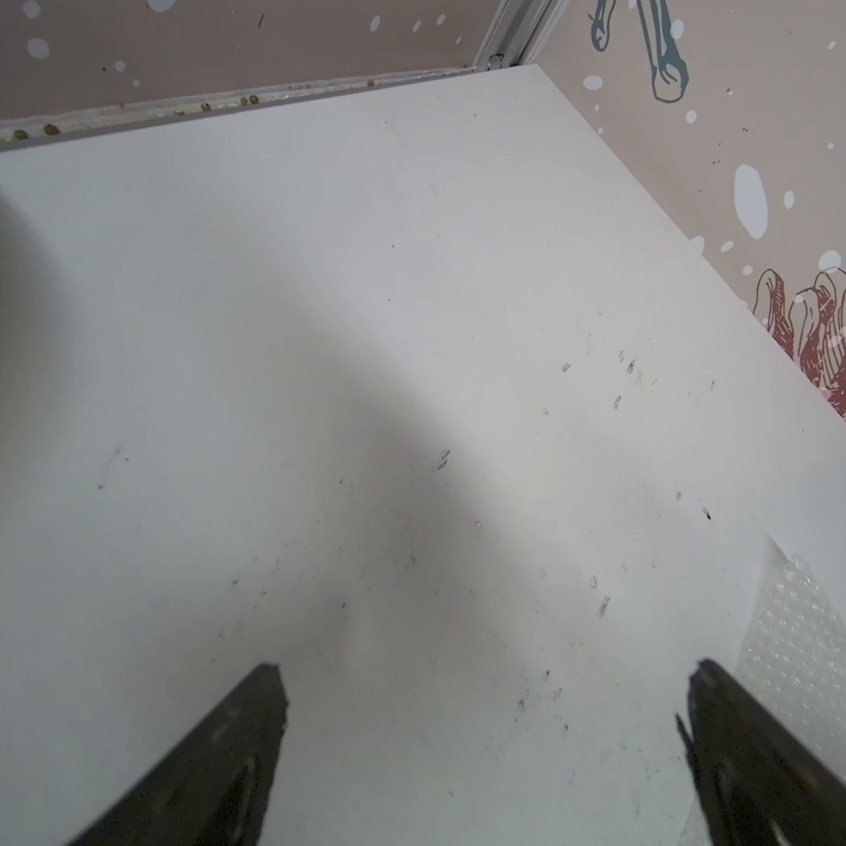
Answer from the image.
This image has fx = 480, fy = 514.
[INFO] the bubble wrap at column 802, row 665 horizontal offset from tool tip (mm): right 185
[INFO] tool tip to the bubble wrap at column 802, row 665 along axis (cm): 12.0
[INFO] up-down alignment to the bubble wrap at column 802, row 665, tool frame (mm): down 157
